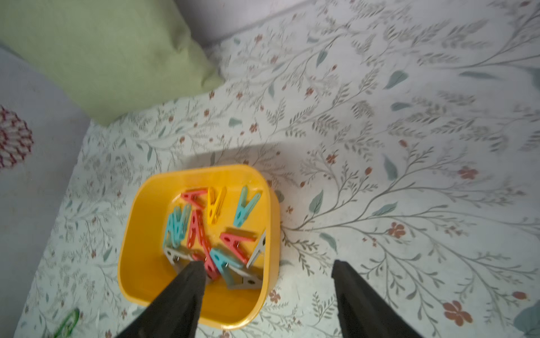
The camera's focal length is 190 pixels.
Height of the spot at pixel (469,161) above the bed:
0 mm
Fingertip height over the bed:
162 mm
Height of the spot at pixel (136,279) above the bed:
47 mm
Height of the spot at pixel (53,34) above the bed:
193 mm
